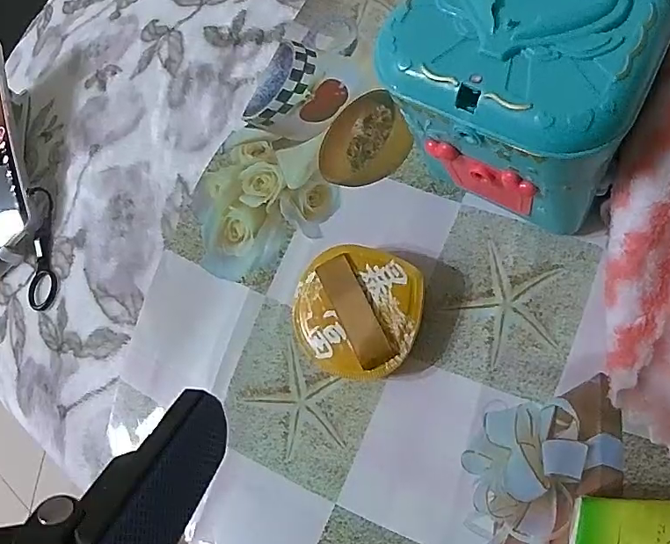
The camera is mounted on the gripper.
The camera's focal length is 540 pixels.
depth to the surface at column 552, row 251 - 199 mm
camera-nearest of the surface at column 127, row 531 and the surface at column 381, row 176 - The surface at column 127, row 531
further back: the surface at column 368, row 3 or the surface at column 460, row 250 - The surface at column 368, row 3
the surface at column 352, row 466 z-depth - 203 mm
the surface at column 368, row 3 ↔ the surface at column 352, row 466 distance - 229 mm
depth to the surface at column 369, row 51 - 257 mm
